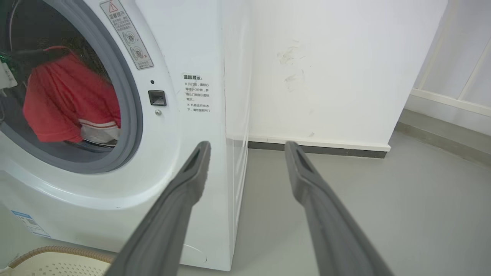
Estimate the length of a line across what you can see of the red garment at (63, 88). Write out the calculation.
True span ≈ 15.8 cm
Opposite edges: (54, 61), (82, 139)
Apparent span = sqrt((82 - 54)^2 + (139 - 61)^2) = 83 px
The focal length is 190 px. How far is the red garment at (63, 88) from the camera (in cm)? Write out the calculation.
Depth = focal length * true span / apparent span = 190 * 15.8 / 83 = 36.2 cm
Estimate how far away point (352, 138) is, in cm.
91.2
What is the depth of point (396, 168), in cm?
88.0
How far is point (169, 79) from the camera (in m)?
0.249
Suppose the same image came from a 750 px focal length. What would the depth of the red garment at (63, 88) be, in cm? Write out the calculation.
Depth = focal length * true span / apparent span = 750 * 15.8 / 83 = 142.8 cm
